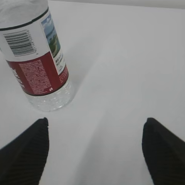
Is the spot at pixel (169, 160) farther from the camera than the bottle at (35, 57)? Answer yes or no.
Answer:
no
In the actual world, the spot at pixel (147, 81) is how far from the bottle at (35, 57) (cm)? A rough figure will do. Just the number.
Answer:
16
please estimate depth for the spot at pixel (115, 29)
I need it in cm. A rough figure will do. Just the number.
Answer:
38
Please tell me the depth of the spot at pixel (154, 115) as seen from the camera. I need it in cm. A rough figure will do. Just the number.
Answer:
23
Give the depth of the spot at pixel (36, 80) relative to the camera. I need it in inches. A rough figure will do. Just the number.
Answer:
8
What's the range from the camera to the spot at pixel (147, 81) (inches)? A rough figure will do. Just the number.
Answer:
10
